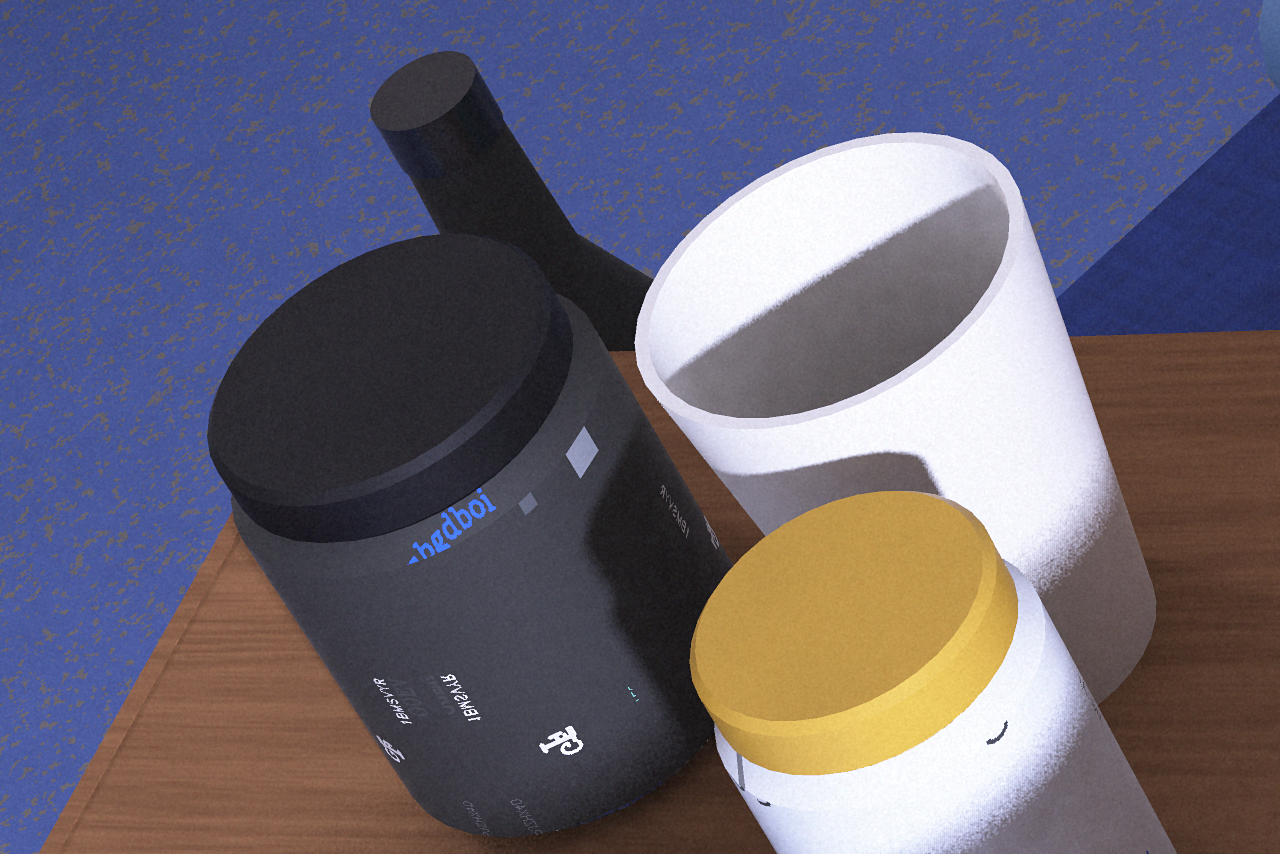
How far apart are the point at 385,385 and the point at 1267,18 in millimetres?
532

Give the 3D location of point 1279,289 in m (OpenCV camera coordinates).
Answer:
(0.198, -0.043, 1.680)

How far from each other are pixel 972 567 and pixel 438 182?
0.414 meters

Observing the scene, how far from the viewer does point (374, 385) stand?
1.127 meters

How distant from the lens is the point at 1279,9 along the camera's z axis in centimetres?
158.4

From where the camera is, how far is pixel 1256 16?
309.1 cm

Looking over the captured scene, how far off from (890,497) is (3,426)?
7.647ft

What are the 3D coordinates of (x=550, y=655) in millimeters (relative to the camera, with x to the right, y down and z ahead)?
(-19, 48, 1133)

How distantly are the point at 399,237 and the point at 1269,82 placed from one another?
56.3 cm

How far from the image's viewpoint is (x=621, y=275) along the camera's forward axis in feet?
4.717

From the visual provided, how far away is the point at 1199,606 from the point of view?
3.732 ft

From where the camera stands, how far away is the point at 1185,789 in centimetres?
110.0

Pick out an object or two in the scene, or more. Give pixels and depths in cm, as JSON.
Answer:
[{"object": "jar", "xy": [474, 532], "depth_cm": 111.1}]

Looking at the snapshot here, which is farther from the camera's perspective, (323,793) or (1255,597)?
(323,793)

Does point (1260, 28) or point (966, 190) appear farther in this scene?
point (1260, 28)

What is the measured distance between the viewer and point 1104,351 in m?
1.210

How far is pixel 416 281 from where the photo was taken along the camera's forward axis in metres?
1.148

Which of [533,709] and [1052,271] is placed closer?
[533,709]
